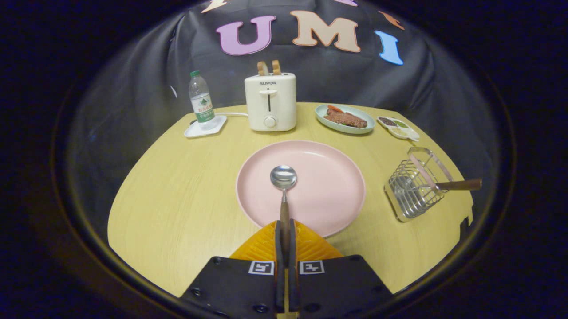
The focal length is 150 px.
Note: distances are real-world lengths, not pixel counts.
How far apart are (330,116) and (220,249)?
1.510ft

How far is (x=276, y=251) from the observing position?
0.286ft

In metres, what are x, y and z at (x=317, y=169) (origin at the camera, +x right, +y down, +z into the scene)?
(0.056, 0.008, 0.269)

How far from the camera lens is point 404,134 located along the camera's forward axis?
0.379 m

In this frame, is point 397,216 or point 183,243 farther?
point 397,216

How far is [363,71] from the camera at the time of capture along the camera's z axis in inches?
20.10

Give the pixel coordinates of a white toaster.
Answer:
(270, 104)

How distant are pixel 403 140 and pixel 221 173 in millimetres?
552

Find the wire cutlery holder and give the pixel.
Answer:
[410, 190]

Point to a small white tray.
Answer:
(205, 128)

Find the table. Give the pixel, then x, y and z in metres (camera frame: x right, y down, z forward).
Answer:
(177, 195), at (-0.217, 0.068, 0.223)

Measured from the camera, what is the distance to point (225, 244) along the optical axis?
0.162m

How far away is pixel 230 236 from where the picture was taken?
0.173 m

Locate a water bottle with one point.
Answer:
(200, 99)

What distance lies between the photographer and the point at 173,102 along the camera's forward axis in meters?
0.568

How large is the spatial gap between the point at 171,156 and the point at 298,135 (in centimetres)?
37.0

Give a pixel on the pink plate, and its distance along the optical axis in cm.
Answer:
(328,195), 22.5 cm

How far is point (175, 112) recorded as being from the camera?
0.622m

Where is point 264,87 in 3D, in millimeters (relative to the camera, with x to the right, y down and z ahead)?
(-50, -201, 278)

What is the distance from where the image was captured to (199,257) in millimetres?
138

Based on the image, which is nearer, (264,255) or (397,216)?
(264,255)

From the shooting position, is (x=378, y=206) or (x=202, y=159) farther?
(x=202, y=159)

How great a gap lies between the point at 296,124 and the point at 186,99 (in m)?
0.665
